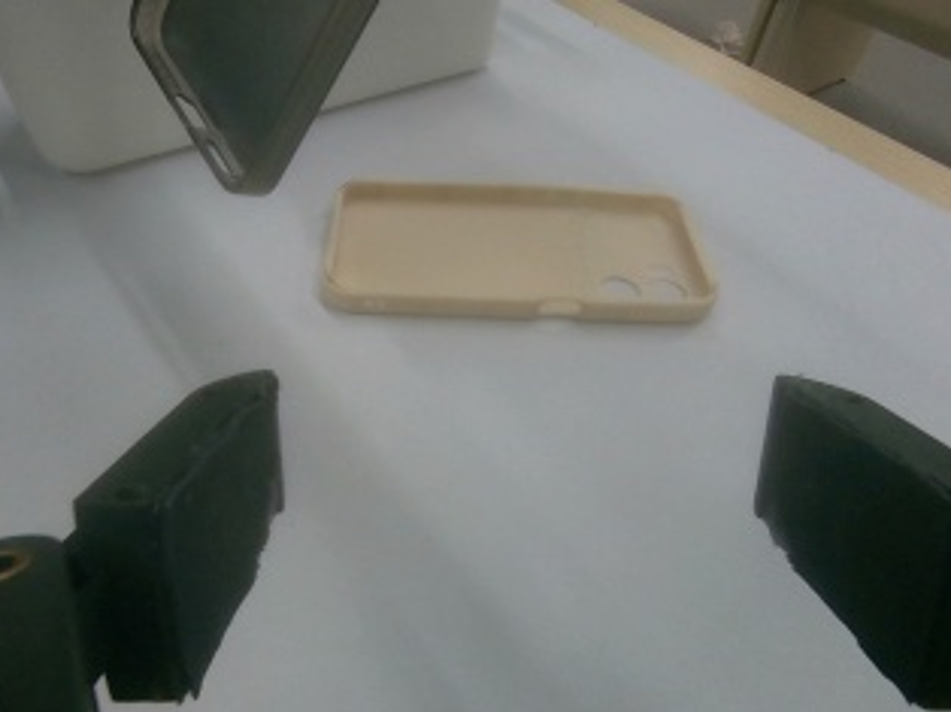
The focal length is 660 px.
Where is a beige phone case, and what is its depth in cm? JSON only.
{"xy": [440, 249], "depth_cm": 29.7}
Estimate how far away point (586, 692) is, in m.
0.181
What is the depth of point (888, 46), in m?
2.160
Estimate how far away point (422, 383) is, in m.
0.248
